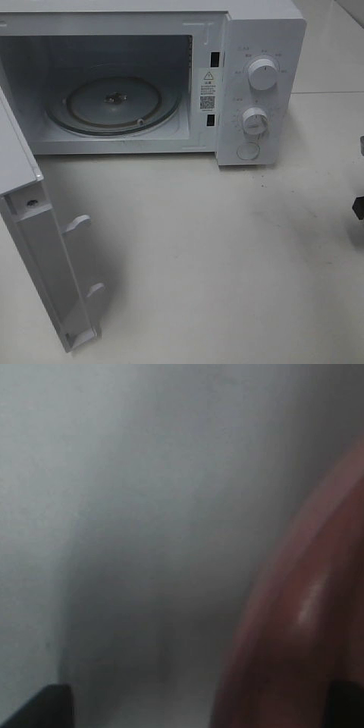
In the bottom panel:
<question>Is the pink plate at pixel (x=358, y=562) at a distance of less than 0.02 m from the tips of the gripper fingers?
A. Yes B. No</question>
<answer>B</answer>
